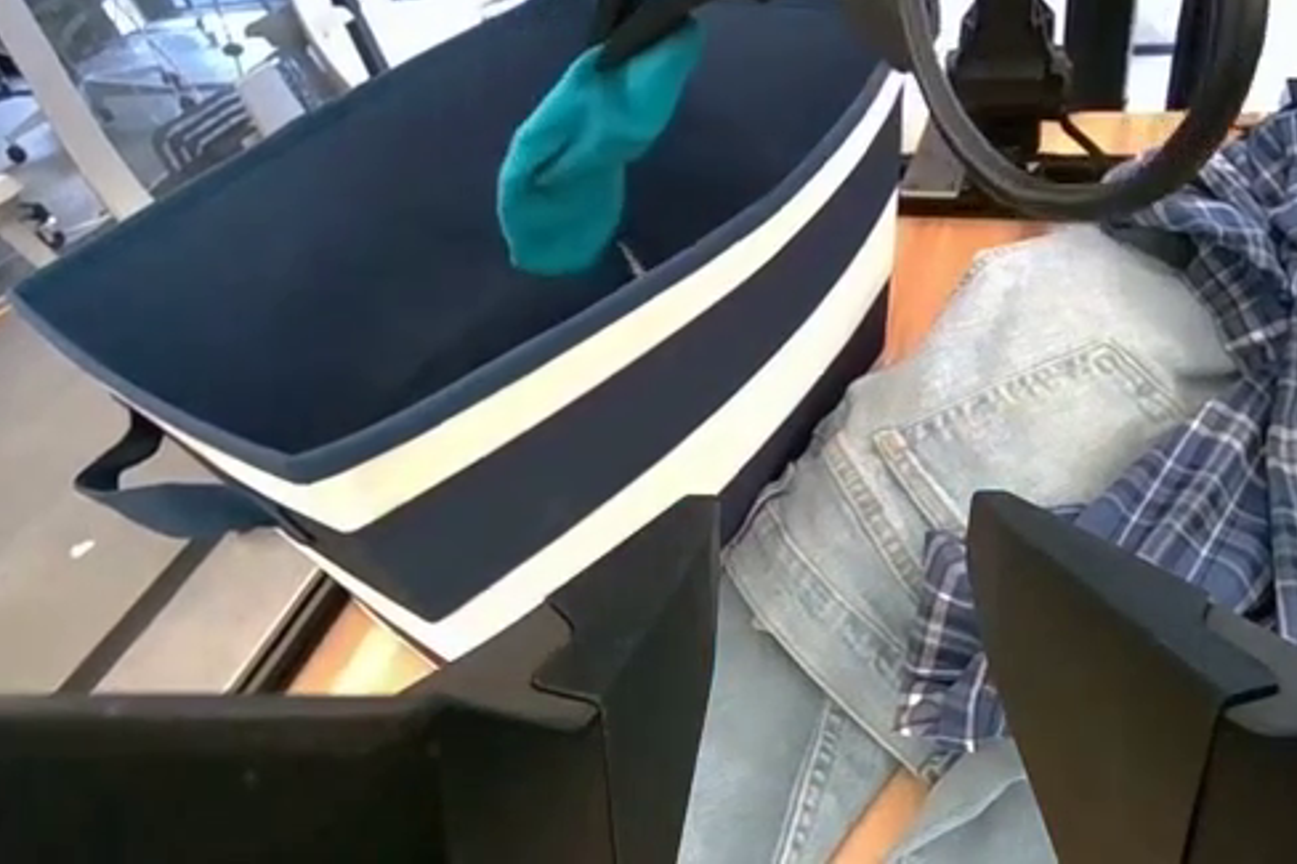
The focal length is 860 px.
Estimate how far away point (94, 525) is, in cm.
209.8
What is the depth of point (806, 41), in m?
0.508
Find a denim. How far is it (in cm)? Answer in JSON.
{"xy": [1072, 360], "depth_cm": 47.2}
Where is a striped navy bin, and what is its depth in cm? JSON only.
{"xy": [463, 413], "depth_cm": 29.2}
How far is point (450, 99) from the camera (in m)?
0.542
